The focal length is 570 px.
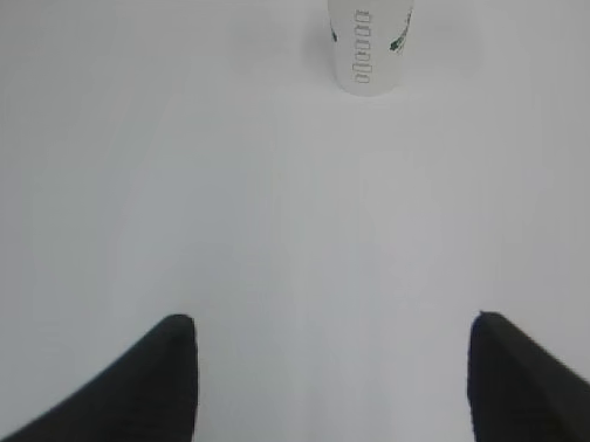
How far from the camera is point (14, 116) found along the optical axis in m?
0.52

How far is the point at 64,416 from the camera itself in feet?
0.27

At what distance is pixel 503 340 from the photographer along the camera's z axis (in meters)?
0.10

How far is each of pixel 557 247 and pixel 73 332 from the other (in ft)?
1.10

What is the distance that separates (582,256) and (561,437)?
36.0 cm

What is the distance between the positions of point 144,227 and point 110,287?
5.2cm

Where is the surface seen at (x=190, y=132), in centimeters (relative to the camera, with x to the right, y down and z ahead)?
(-8.9, -7.6, 49.5)

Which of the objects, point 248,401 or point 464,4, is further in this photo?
point 464,4

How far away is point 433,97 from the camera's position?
0.50 meters

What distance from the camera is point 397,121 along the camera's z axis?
19.20 inches

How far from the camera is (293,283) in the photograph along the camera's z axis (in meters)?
0.40

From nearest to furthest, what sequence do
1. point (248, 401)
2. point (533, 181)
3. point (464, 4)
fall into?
point (248, 401), point (533, 181), point (464, 4)

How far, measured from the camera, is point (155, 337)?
10.8cm

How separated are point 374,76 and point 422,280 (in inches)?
7.56

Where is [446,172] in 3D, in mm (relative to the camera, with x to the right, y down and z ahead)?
(120, -38, 450)

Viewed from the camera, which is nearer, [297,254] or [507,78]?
[297,254]

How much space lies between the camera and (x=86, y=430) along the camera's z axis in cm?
7.9

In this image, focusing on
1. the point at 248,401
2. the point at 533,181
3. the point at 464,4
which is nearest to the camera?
the point at 248,401

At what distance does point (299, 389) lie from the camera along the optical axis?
357 mm

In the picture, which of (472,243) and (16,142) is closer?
(472,243)

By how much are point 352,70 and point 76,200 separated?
0.25 metres

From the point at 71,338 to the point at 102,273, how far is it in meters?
0.05

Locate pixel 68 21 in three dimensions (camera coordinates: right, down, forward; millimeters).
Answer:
(-231, -205, 601)
